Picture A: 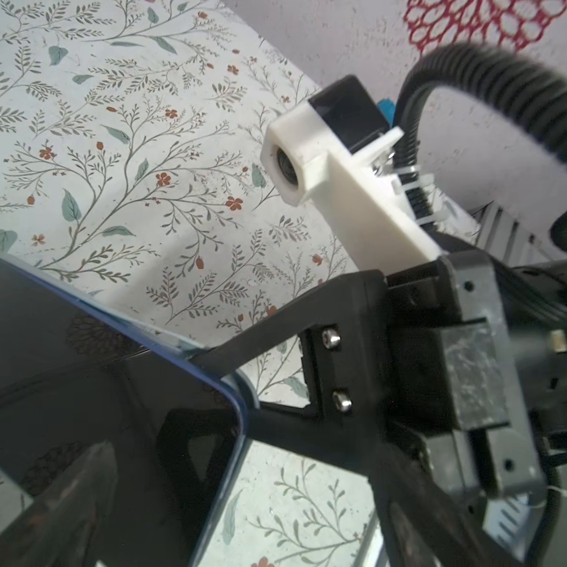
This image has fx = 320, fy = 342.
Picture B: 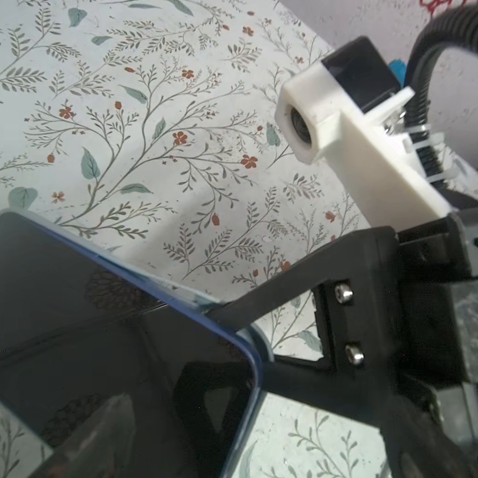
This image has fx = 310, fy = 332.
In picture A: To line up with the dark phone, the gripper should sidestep left.
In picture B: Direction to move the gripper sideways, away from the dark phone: right.
